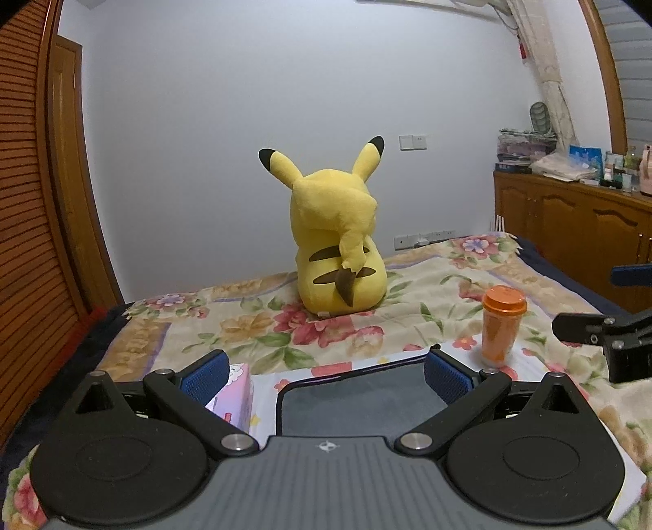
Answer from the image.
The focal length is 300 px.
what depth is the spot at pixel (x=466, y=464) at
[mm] 49
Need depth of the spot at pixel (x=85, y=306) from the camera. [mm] 696
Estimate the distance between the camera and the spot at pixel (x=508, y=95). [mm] 1507
